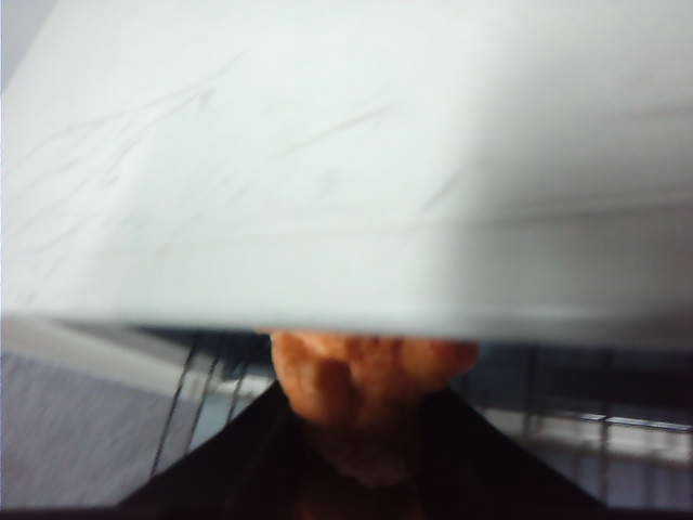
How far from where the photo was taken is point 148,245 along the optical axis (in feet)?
0.29

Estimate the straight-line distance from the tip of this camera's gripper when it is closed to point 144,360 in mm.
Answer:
179

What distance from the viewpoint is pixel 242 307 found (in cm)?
6.7

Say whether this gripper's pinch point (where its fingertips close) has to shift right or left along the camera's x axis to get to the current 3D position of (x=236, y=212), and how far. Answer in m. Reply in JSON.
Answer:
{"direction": "left", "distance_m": 0.020}

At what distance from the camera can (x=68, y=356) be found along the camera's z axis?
0.787 ft

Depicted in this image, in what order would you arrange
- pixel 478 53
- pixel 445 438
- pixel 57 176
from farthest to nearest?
1. pixel 57 176
2. pixel 445 438
3. pixel 478 53

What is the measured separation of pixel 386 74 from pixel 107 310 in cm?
6.2

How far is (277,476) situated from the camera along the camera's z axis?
0.09 meters

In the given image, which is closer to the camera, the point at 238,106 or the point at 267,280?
the point at 267,280

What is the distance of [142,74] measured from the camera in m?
0.12

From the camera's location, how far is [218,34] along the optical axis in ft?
0.36

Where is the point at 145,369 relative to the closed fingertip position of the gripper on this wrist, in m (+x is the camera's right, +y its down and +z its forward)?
(-0.115, 0.031, 0.143)

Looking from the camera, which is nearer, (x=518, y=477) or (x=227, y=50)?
(x=518, y=477)

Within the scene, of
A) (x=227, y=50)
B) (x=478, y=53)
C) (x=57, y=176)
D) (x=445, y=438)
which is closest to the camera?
(x=478, y=53)

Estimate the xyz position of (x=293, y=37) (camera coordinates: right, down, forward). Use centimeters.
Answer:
(-1.1, -4.1, 9.1)

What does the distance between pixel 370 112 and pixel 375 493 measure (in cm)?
7.0

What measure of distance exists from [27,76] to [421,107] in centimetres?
20.1

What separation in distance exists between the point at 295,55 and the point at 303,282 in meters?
0.05

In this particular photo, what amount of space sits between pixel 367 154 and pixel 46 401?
54.3 centimetres

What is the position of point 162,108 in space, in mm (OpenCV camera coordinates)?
(-43, -33, 109)

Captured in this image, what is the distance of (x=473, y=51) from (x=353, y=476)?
7.4 cm

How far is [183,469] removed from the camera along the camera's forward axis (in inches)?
2.94

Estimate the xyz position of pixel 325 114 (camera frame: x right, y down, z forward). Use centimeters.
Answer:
(-0.5, -2.2, 7.5)

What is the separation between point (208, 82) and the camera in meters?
0.10

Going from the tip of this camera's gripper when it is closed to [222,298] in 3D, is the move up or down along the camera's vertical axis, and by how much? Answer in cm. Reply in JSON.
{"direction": "up", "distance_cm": 2.4}

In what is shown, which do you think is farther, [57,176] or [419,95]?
[57,176]

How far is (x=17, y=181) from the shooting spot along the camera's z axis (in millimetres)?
145
